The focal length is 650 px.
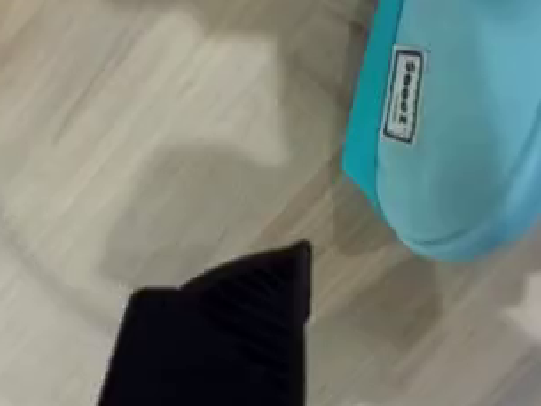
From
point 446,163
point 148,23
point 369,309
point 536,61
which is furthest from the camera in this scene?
point 369,309

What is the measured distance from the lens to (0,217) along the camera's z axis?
11.15 inches

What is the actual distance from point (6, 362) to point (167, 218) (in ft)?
0.329

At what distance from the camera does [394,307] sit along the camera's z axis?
0.297m

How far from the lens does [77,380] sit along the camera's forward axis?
302 mm

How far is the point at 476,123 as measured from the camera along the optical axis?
0.202 meters

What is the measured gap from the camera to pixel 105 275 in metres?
0.290

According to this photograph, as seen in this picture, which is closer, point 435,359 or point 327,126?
point 327,126

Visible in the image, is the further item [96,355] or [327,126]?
[96,355]

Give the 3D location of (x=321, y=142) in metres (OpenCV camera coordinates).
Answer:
(0.022, -0.026, 0.278)

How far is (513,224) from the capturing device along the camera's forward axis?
0.198 m

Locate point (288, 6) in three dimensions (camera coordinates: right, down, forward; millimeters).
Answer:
(8, -80, 265)

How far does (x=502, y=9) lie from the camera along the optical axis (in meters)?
0.196

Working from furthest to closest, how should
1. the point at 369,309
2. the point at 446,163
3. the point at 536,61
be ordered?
the point at 369,309, the point at 446,163, the point at 536,61

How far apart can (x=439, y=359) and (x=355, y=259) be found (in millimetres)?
66

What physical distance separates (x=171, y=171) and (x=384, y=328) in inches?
4.80

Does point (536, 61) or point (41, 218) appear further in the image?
point (41, 218)

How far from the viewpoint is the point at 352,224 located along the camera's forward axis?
28.7 cm

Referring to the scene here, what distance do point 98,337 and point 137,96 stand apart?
0.110 metres

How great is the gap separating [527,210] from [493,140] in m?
0.024

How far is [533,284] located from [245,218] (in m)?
0.138

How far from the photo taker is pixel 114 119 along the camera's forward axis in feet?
0.900

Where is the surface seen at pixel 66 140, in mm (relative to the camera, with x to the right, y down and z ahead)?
(-84, -26, 276)
